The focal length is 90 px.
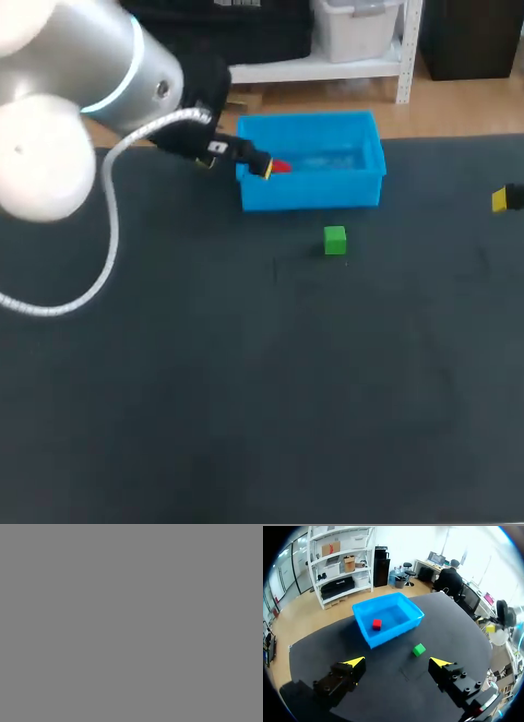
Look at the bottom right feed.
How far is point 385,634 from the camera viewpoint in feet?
0.84

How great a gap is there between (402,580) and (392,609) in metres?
1.73

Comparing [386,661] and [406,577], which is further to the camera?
[406,577]

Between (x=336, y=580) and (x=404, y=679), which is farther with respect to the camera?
(x=336, y=580)

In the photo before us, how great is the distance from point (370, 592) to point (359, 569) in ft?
1.94

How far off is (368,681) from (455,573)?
1.93 m

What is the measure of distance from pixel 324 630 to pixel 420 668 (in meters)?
0.41

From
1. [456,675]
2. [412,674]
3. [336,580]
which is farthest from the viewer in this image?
[336,580]

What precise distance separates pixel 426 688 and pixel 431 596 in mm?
564

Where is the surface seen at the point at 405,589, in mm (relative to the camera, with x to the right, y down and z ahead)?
(299, -835, 2012)

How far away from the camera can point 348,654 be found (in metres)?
0.26

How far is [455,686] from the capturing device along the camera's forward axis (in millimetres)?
35

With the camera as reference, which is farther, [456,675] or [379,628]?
[379,628]

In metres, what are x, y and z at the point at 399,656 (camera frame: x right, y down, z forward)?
(0.019, 0.106, 0.277)

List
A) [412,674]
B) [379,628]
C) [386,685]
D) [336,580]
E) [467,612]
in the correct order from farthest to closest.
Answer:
[336,580] > [467,612] > [379,628] > [412,674] > [386,685]

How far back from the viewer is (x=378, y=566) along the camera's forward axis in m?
1.52

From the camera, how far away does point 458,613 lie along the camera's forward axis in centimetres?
49.8

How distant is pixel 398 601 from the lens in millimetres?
416

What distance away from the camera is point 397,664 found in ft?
0.85

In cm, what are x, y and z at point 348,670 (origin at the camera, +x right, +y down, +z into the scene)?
(-4.1, 4.1, 6.3)

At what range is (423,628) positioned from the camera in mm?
367

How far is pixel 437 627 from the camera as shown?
38.0 cm

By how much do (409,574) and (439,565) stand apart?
118.8 cm
